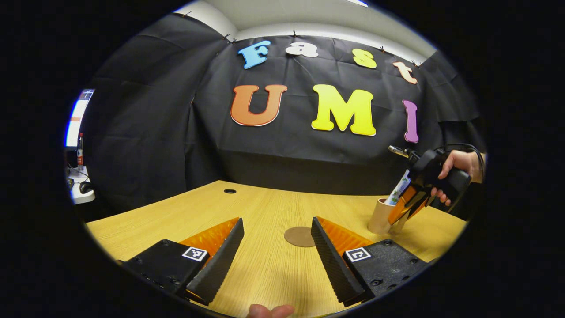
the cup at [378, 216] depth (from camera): 267 millimeters.
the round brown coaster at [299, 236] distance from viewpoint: 272 millimeters.
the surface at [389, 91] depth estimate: 574 millimeters.
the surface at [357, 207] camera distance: 464 millimeters.
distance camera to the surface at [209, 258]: 65 millimeters.
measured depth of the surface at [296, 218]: 369 millimeters.
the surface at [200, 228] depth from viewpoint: 249 millimeters.
